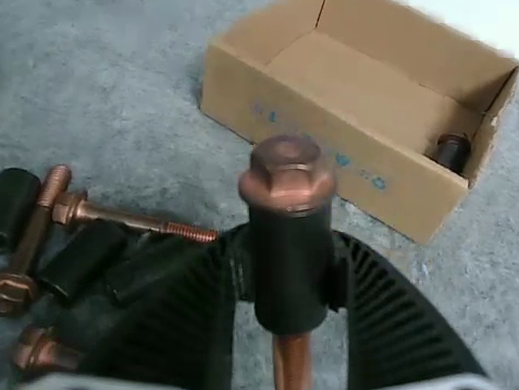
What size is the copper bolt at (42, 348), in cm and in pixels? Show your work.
Real size ≈ 1.9 cm
Edge pixels: (14, 348), (70, 348)
Apparent size = 70 - 14 = 56 px
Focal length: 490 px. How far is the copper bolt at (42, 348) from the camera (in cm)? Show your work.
Depth = focal length · real size / apparent size = 490 · 1.9 / 56 = 16.6 cm
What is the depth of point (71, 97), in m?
0.273
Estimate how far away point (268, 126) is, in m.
0.268
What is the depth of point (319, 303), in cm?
11.6
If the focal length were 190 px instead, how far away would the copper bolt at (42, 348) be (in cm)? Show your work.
Depth = focal length · real size / apparent size = 190 · 1.9 / 56 = 6.4 cm
